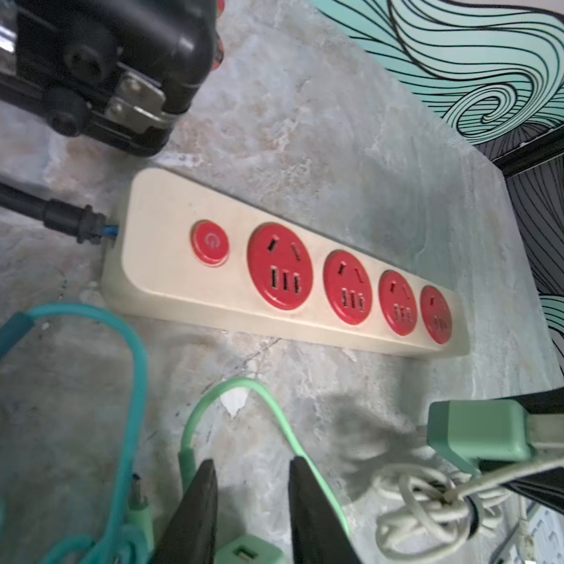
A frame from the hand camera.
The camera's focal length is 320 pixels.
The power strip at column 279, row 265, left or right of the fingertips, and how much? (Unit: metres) right: 0.011m
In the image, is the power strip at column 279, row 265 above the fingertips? yes
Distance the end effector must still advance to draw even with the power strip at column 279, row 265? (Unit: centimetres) 6.6cm
